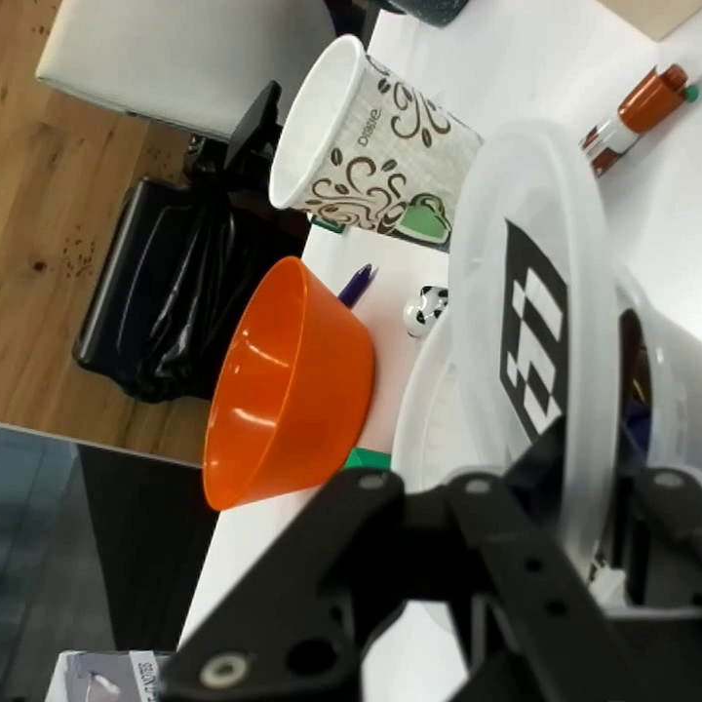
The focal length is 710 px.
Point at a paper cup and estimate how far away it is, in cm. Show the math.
Location: (373, 149)
Edge pixels: (353, 225), (400, 78)
Size in pixels = √((400 - 353)² + (225 - 78)²) = 154 px
Real size ≈ 7.7 cm
Distance from the camera = focal length · real size / size in pixels = 710 · 7.7 / 154 = 35.5 cm
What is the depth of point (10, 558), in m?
4.55
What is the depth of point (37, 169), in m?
1.81
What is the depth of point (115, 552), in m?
4.30
